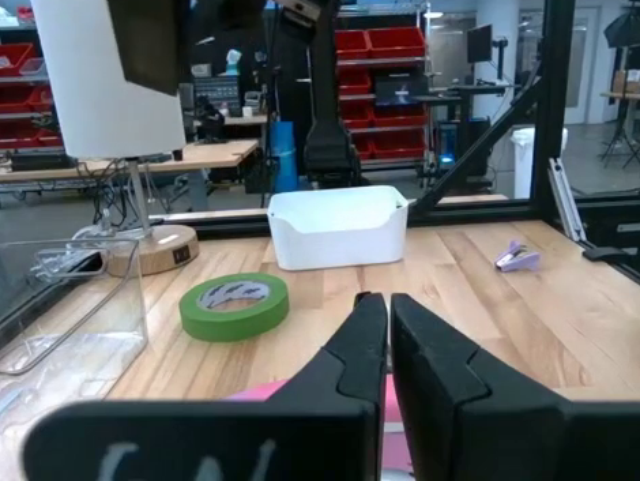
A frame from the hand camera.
Width across the white bin @ (341, 243), please. I need it in centimetres.
=> Looks like 18.5 cm.
